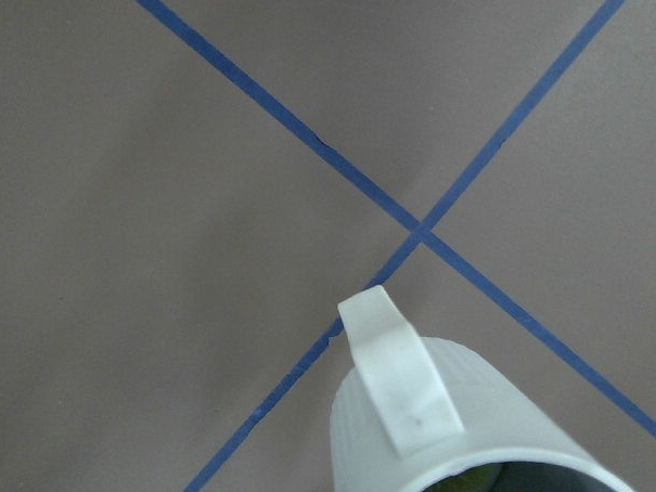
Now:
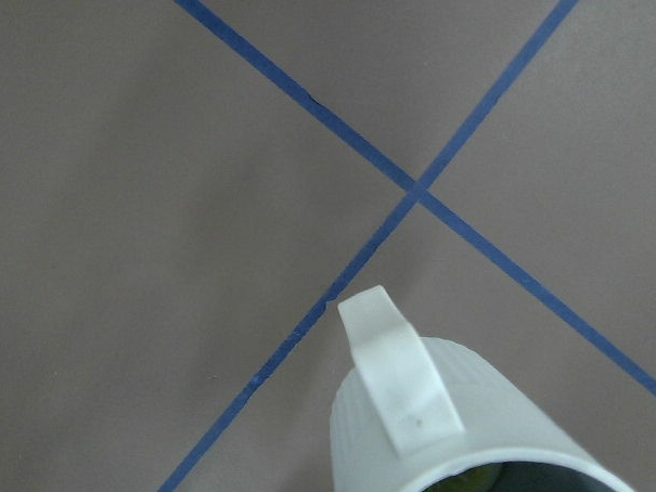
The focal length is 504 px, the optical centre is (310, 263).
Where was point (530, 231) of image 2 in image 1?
[532, 272]
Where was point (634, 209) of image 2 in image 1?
[635, 253]
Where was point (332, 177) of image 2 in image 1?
[337, 216]
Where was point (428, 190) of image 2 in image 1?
[432, 230]
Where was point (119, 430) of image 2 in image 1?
[120, 460]
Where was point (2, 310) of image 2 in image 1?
[9, 339]
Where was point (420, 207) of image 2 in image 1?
[423, 247]
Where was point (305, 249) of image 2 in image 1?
[309, 286]
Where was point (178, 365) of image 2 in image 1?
[180, 397]
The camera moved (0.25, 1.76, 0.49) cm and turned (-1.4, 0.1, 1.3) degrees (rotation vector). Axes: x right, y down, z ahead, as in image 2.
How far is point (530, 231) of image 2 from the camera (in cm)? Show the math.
Same point in image 1: (532, 272)
Lens distortion: small
With the camera's turn undone = (532, 272) rotated by (1.4, -0.1, -1.3) degrees = (531, 255)
Disparity in y = 255 - 231 = 24 px
Pixels from centre = 255 - 263 = -8 px
Depth = (focal length * move down - pixels from centre * move ahead) / disparity = (504 * 1.76 - (-8) * 0.49) / 24 = (887.04 - (-3.92)) / 24 = 890.96 / 24 = 37.1 cm
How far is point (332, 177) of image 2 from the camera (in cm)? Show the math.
Same point in image 1: (337, 216)
Lens distortion: small
With the camera's turn undone = (337, 216) rotated by (1.4, -0.1, -1.3) degrees = (335, 203)
Disparity in y = 203 - 177 = 26 px
Pixels from centre = 203 - 263 = -60 px
Depth = (focal length * move down - pixels from centre * move ahead) / disparity = (504 * 1.76 - (-60) * 0.49) / 26 = (887.04 - (-29.4)) / 26 = 916.44 / 26 = 35.2 cm
